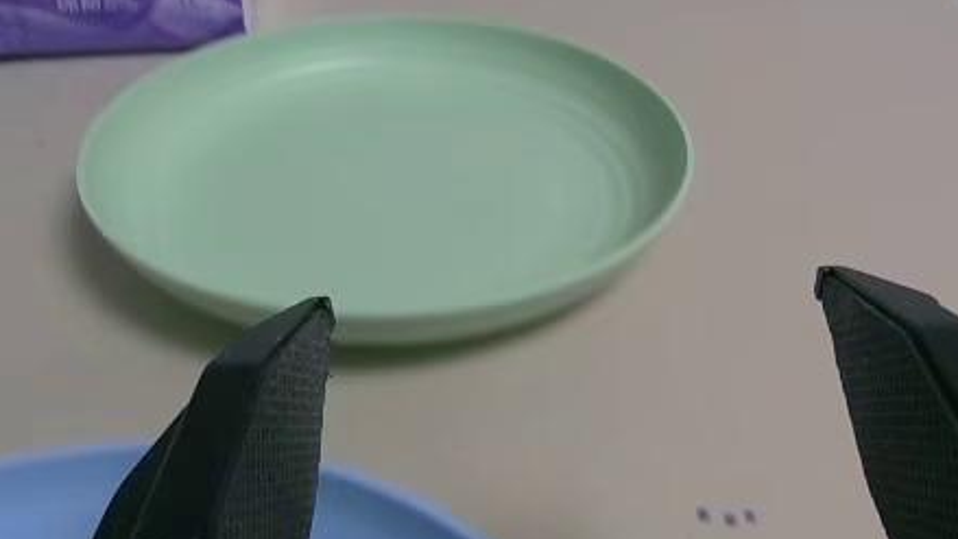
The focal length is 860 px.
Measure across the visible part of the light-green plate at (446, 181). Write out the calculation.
Actual size ≈ 19.4 cm
Opposite edges: (77, 181), (688, 181)
Apparent size = 688 − 77 = 611 px
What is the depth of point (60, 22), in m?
0.38
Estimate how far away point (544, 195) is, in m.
0.31
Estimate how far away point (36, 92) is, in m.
0.36
